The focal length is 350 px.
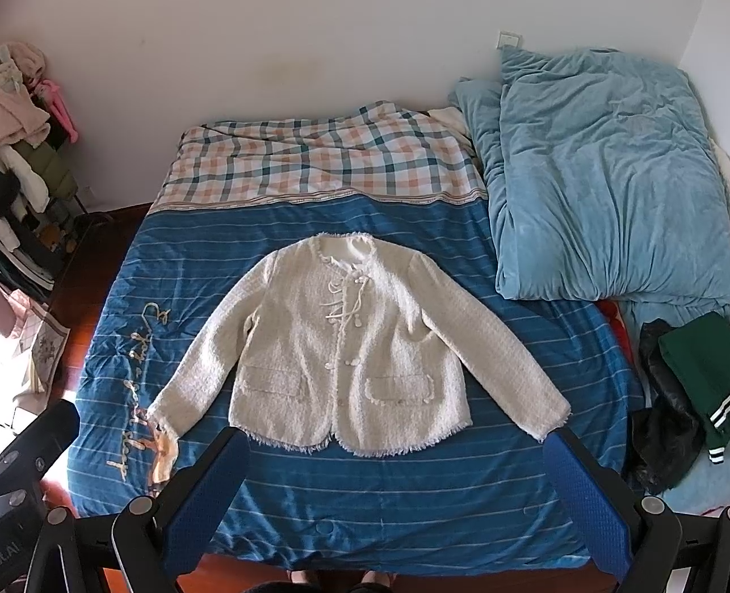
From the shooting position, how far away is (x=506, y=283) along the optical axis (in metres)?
0.838

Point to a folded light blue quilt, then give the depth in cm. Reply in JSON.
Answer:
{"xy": [609, 183], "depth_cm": 80.8}

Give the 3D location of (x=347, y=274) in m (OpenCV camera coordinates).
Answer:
(-0.046, -0.055, 0.885)

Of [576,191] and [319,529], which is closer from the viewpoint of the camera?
[319,529]

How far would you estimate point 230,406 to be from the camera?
0.699 metres

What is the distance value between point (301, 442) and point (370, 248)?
1.627 feet

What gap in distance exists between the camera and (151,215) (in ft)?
3.377

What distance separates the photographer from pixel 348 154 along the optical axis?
1133mm

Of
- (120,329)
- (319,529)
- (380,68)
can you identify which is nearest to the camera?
(319,529)

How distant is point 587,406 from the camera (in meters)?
0.706

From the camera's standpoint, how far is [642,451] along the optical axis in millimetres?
583

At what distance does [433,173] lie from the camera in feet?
3.453

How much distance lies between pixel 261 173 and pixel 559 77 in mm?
1150

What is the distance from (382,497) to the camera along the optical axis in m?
0.607

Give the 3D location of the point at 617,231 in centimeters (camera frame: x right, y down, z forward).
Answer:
(68.7, -19.9, 76.7)

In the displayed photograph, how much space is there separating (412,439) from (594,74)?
1.417 metres

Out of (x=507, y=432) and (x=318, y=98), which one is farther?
(x=318, y=98)

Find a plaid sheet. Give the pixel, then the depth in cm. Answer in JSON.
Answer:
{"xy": [319, 165], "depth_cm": 111.7}

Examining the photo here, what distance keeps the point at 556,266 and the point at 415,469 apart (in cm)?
60.0
